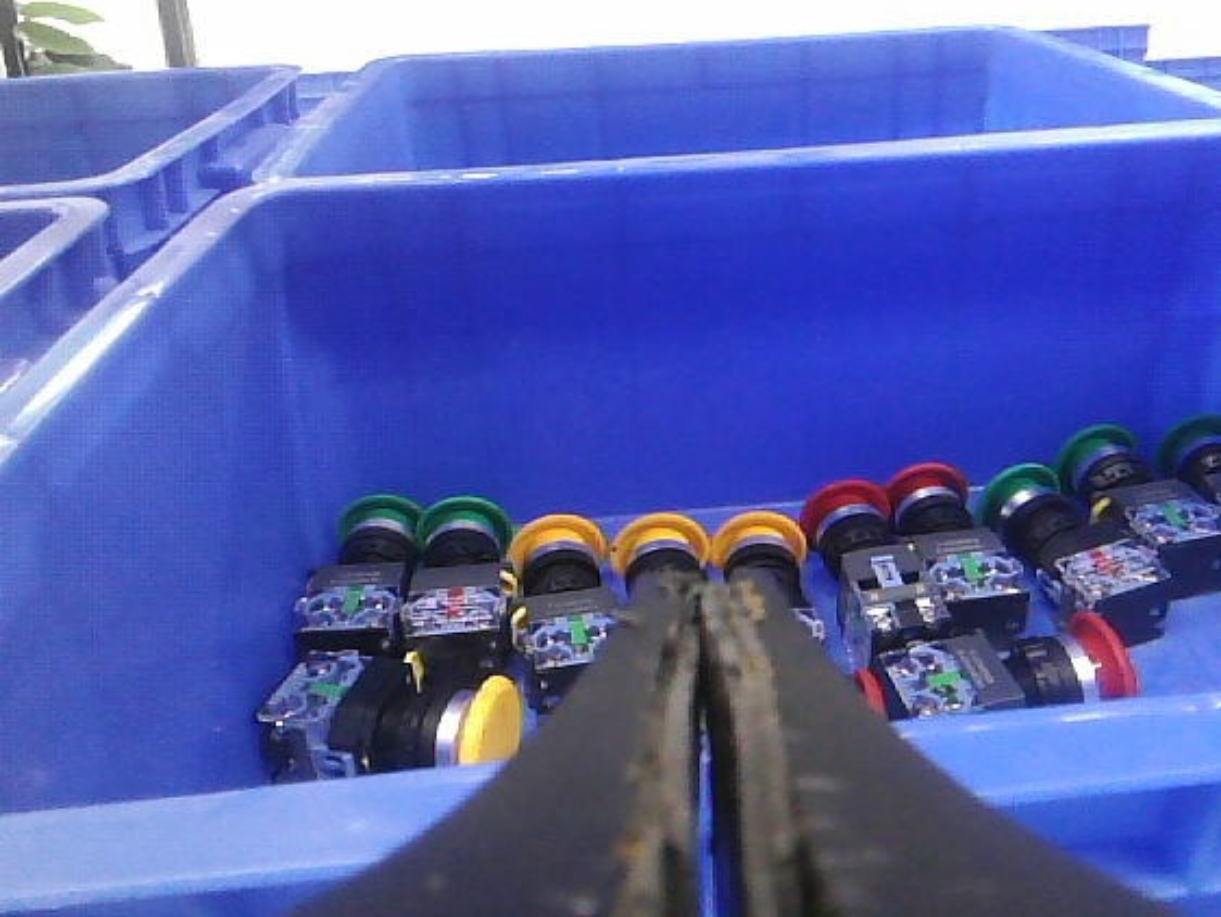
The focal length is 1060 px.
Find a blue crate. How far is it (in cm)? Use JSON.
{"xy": [561, 105], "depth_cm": 71.9}
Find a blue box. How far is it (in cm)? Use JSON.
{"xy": [611, 340], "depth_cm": 43.7}
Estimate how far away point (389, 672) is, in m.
0.350
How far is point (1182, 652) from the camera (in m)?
0.389
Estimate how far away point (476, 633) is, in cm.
37.1
